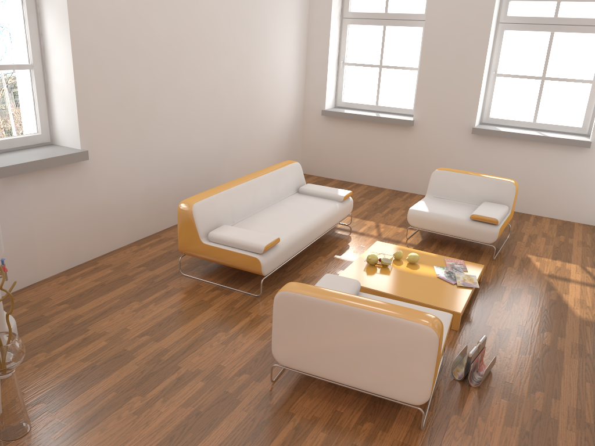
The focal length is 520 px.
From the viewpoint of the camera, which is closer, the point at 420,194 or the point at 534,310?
the point at 534,310

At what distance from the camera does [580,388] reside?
318cm

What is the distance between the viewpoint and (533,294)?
14.4 ft

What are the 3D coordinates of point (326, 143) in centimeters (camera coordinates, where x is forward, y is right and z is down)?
(759, 43, -117)

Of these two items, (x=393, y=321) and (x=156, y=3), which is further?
(x=156, y=3)

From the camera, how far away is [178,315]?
149 inches

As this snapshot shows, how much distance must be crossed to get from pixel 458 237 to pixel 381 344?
9.09ft

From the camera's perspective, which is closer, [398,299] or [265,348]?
[265,348]

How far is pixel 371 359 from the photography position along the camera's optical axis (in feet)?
8.91

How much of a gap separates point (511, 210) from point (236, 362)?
3.49 meters

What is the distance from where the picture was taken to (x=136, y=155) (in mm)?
4832

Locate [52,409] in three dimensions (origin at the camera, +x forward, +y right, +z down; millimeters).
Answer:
(2782, -1325, 1008)

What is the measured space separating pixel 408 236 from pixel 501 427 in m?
2.90

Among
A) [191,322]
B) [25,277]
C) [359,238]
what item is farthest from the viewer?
[359,238]

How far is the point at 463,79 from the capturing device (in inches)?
254

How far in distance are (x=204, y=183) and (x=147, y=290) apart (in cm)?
201

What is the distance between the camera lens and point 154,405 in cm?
286

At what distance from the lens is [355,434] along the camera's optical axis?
2720 mm

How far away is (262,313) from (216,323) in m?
0.37

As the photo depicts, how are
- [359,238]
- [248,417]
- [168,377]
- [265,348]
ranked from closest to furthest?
[248,417], [168,377], [265,348], [359,238]

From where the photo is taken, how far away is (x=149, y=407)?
9.29 ft

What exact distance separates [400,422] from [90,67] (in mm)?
3535

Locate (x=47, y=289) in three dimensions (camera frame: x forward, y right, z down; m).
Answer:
(4.05, -1.96, 0.52)
